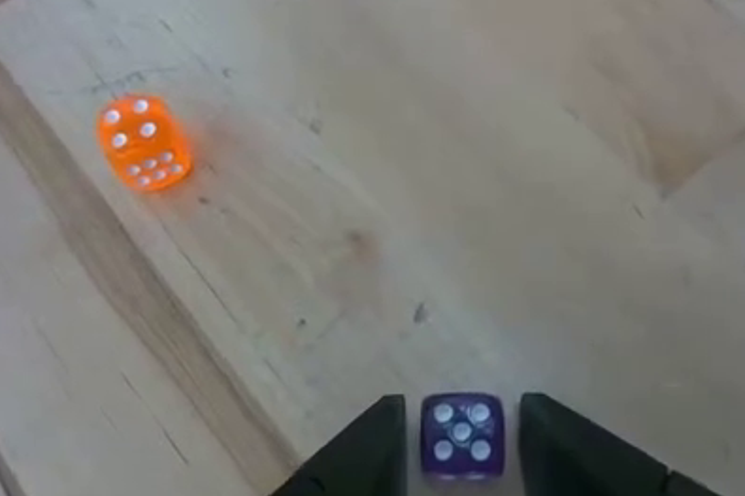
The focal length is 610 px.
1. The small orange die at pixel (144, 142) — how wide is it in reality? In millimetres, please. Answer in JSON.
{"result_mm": 15}
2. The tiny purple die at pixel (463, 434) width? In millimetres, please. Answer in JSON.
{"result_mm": 15}
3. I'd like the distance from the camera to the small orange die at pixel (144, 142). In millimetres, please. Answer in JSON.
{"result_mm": 121}
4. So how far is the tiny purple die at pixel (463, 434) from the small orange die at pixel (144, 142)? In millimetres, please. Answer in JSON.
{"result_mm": 84}
